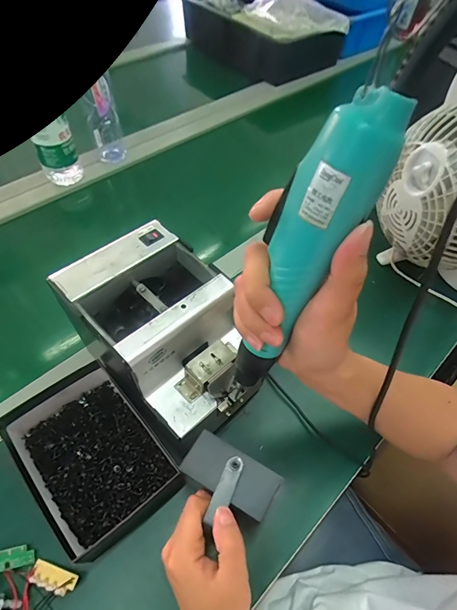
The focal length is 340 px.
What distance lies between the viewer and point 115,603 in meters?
0.283

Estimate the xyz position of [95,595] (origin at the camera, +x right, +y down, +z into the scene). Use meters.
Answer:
(-0.122, 0.266, 0.285)

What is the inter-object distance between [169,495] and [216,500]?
0.116 meters

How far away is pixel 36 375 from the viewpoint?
82.0 cm

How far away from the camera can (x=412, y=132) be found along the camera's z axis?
0.465 meters

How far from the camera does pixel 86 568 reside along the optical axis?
0.297 m

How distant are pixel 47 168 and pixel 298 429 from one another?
0.601 m

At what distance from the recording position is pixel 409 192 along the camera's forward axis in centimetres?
45.7

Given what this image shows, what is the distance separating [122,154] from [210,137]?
190 mm

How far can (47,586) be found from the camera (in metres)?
0.277

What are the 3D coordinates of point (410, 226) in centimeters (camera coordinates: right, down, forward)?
(24.8, -10.3, 47.4)

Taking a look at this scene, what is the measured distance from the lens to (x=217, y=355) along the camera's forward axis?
1.061 feet

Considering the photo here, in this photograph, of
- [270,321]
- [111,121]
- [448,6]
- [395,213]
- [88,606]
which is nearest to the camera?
[448,6]

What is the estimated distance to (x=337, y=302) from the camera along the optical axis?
0.197m

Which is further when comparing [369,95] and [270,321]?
[270,321]

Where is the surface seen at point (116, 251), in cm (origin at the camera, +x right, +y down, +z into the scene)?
(-10.8, -4.8, 34.1)

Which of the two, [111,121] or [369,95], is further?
[111,121]

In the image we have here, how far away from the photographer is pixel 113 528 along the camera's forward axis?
0.999ft

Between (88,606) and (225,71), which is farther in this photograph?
(225,71)

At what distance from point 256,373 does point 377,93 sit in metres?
0.189

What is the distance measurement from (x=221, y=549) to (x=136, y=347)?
0.545 ft

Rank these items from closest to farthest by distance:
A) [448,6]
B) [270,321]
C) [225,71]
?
[448,6] → [270,321] → [225,71]

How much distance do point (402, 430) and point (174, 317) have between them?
0.254 meters
